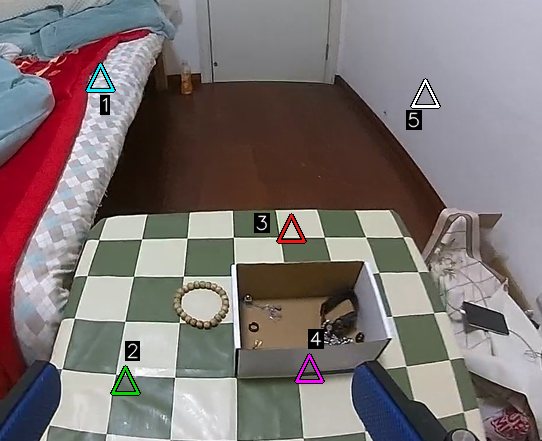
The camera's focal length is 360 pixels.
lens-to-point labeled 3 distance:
60.0 centimeters
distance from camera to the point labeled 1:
107.6 centimeters
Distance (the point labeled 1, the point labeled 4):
115.3 centimeters
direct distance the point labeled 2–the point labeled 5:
152.4 centimeters
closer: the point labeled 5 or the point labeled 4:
The point labeled 4
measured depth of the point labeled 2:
37.2 centimeters
